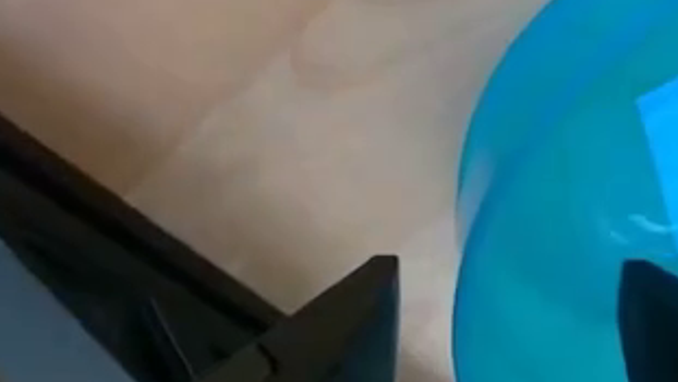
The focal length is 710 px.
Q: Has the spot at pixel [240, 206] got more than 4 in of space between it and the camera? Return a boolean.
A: true
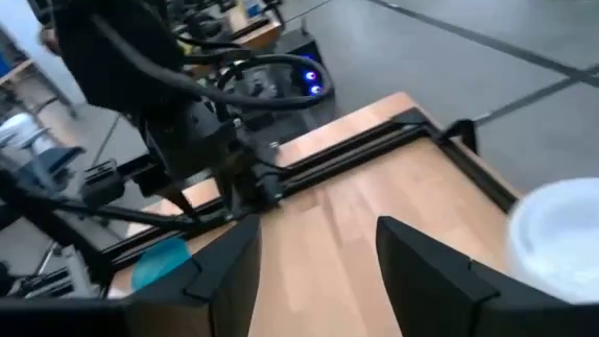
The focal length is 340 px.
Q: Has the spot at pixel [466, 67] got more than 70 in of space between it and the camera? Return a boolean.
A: true
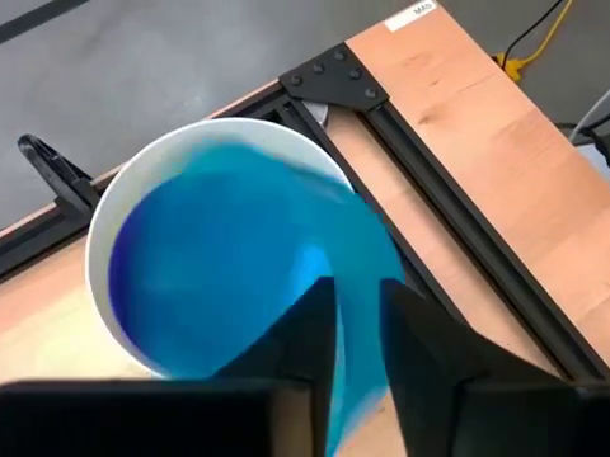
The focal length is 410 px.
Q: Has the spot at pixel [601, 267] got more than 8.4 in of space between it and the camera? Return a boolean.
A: true
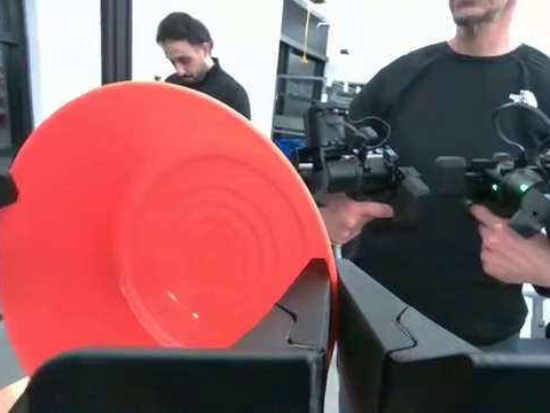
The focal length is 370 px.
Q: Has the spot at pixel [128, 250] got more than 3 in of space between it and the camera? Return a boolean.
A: true
